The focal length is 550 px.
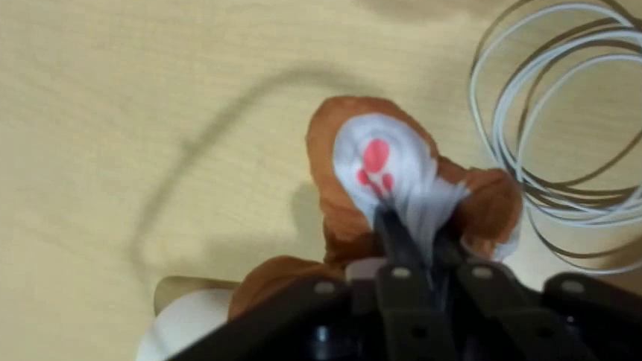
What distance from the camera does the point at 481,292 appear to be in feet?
0.398

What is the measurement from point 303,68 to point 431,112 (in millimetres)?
89

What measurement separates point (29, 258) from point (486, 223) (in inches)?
17.78

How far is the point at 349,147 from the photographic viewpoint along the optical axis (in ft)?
0.531

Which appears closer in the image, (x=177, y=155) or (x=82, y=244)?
(x=177, y=155)

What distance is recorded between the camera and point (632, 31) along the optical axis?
302 mm

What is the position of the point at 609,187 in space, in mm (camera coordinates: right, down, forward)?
(178, 5, 340)

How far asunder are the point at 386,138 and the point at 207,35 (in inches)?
9.77

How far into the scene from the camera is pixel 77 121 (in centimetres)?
42.3

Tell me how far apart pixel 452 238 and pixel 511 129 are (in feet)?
0.698

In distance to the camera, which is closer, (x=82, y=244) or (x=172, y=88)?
(x=172, y=88)

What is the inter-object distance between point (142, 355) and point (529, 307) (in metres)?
0.381

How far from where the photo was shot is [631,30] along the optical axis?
0.303m

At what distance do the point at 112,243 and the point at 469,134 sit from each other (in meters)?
0.298

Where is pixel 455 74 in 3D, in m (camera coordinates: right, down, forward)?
(0.083, -0.066, 0.341)

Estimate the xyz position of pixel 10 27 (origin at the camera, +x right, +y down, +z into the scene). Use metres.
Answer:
(-0.232, -0.115, 0.411)

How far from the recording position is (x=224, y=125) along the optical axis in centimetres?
39.2

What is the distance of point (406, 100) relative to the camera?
354mm

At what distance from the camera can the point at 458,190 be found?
0.525 feet

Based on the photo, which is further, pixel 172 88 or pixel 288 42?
pixel 172 88

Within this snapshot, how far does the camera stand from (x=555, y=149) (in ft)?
1.119

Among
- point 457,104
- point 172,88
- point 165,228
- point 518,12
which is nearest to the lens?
point 518,12

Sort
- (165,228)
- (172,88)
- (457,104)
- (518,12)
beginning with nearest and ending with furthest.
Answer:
(518,12)
(457,104)
(172,88)
(165,228)
